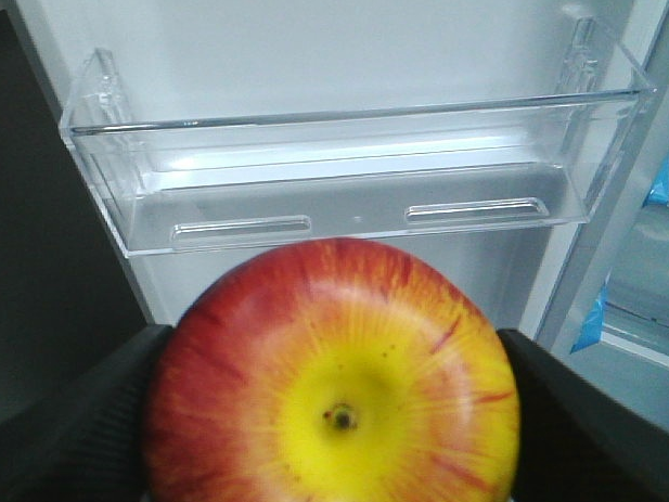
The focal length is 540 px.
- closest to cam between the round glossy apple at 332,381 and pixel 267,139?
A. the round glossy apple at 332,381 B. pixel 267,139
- A. the round glossy apple at 332,381
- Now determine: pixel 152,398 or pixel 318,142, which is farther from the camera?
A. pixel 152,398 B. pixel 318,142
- B. pixel 318,142
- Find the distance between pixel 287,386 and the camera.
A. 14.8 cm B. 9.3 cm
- B. 9.3 cm
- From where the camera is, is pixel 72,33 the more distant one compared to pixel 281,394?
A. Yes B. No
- A. Yes
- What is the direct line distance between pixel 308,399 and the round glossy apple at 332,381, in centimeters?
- 0.5 cm
